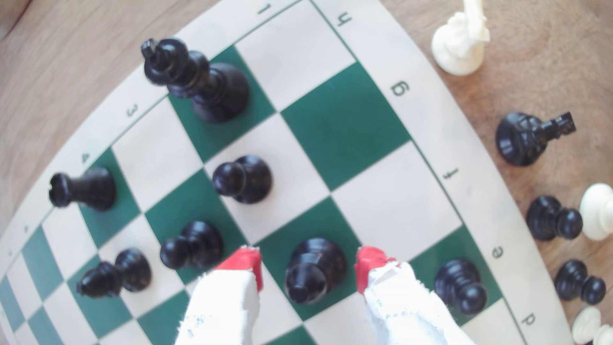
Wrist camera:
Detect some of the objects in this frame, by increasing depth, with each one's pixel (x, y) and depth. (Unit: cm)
- black chess pawn: [521, 138], 12.2 cm
- black chess pawn: [316, 266], 12.2 cm
- white chess piece: [596, 210], 12.6 cm
- white chess piece: [457, 47], 12.7 cm
- black chess pawn: [572, 281], 12.8 cm
- black chess pawn: [457, 282], 12.9 cm
- black chess pawn: [547, 219], 13.0 cm
- black chess pawn: [218, 93], 13.9 cm
- black chess pawn: [248, 179], 13.9 cm
- black chess pawn: [199, 244], 14.2 cm
- black chess pawn: [95, 189], 14.7 cm
- green and white chessboard: [362, 141], 14.8 cm
- black chess pawn: [131, 271], 14.8 cm

